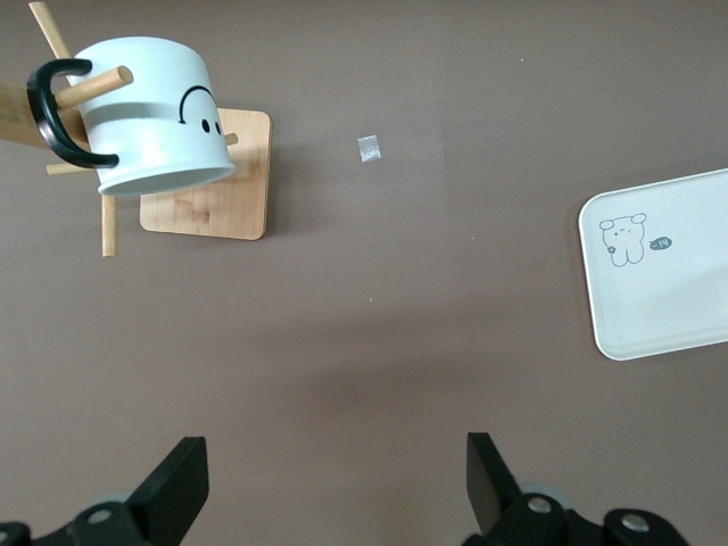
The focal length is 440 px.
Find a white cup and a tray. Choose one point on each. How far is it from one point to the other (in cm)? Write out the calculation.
White cup: pixel (152, 130), depth ~ 27.8 cm
Tray: pixel (653, 238), depth ~ 55.8 cm
Difference in the image plane ~ 50.3 cm
Depth difference = 55.8 - 27.8 = 28.0 cm
Total distance = sqrt(difference in the image plane**2 + depth difference**2) = sqrt(50.3**2 + 28.0**2) = 57.6 cm
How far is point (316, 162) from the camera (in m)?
0.56
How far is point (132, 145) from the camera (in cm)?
27.7
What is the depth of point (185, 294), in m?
0.58
